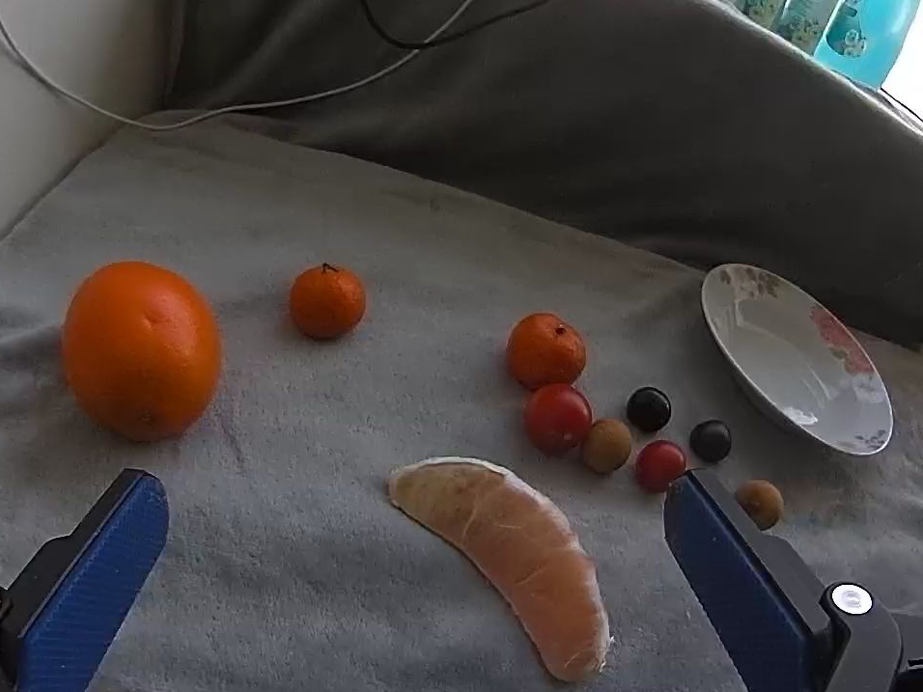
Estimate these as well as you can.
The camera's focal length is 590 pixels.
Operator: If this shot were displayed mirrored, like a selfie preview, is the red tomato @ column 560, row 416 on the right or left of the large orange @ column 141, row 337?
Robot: Left.
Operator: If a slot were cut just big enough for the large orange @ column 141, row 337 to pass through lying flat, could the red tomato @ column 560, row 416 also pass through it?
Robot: Yes.
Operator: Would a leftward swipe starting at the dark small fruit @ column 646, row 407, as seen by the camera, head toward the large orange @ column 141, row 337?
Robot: Yes.
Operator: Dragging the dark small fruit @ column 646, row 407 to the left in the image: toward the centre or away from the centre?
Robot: Toward the centre.
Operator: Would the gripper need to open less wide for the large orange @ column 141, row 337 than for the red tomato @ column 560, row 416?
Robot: No.
